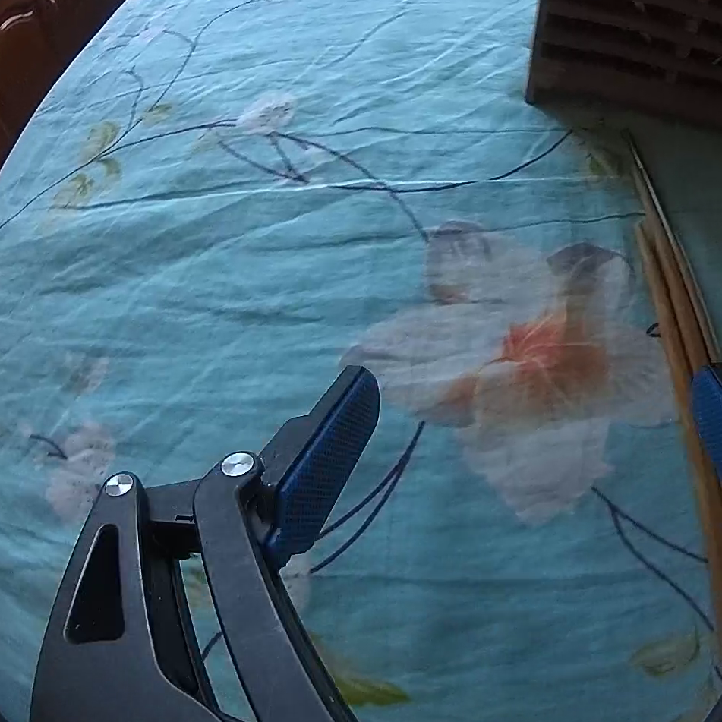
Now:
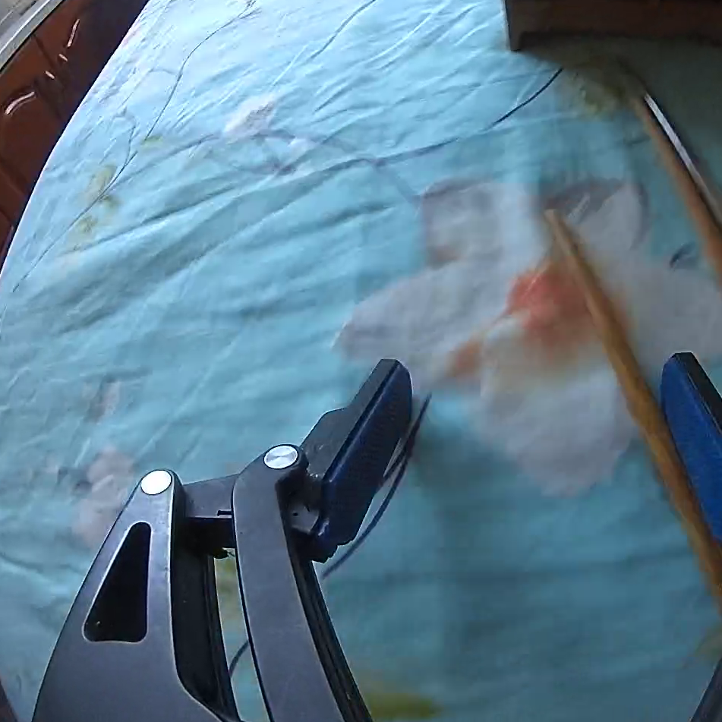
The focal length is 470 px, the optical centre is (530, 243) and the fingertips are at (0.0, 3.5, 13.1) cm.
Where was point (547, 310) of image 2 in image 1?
[536, 359]
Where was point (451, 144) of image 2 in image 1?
[463, 187]
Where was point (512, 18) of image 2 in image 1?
[534, 73]
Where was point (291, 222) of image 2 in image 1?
[303, 234]
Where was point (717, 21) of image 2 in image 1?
[718, 111]
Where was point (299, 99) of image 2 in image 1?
[318, 105]
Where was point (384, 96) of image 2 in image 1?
[403, 123]
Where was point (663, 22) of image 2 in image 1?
[670, 103]
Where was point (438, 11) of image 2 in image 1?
[462, 42]
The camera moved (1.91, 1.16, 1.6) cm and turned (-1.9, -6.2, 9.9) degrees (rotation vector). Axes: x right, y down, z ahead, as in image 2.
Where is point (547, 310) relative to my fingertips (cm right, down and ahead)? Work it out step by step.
Match in image 1: (536, 359)
Lens distortion: small
Corrected for the turn = (536, 359) rotated by (1.9, 6.2, -9.9) degrees = (605, 337)
Shift in x = 605 − 547 = 58 px
Pixels from centre = 605 − 530 = 75 px
Depth = (focal length × move right − pixels from centre × move ahead) / shift = (470 × 1.91 − 75 × 1.6) / 58 = (897.7 − 120) / 58 = 777.7 / 58 = 13.4 cm
Right of the camera = (x − centre x) × depth / focal length = (547 − 530) × 13.4 / 470 = 0.5 cm
Down from the camera = (y − centre y) × depth / focal length = (310 − 243) × 13.4 / 470 = 1.9 cm
Offset = (right, down, depth) − fingertips = (0.5, 1.9, 13.4) − (0.0, 3.5, 13.1) = (0.5, -1.6, 0.3) cm
Between the fingers? maybe
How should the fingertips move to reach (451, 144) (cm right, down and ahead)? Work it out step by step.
Match in image 1: (463, 187)
Lens distortion: small
Corrected for the turn = (463, 187) rotated by (1.9, 6.2, -9.9) degrees = (504, 180)
Shift in x = 504 − 451 = 53 px
Pixels from centre = 504 − 530 = -26 px
Depth = (focal length × move right − pixels from centre × move ahead) / shift = (470 × 1.91 − (-26) × 1.6) / 53 = (897.7 − (-41.6)) / 53 = 939.3 / 53 = 17.7 cm
Right of the camera = (x − centre x) × depth / focal length = (451 − 530) × 17.7 / 470 = -3.0 cm
Down from the camera = (y − centre y) × depth / focal length = (144 − 243) × 17.7 / 470 = -3.7 cm
Offset = (right, down, depth) − fingertips = (-3.0, -3.7, 17.7) − (0.0, 3.5, 13.1) = (-3.0, -7.2, 4.6) cm
Between the fingers? no
